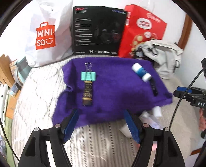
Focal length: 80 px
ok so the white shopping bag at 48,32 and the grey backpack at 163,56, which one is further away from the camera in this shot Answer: The grey backpack is further.
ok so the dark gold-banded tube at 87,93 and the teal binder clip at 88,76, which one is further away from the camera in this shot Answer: The teal binder clip is further.
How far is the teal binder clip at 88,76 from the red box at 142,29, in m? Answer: That's roughly 0.303 m.
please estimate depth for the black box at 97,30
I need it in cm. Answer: The depth is 25.2 cm.
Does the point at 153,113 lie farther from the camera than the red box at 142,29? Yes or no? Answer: No.
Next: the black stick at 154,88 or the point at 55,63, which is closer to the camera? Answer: That's the black stick at 154,88.
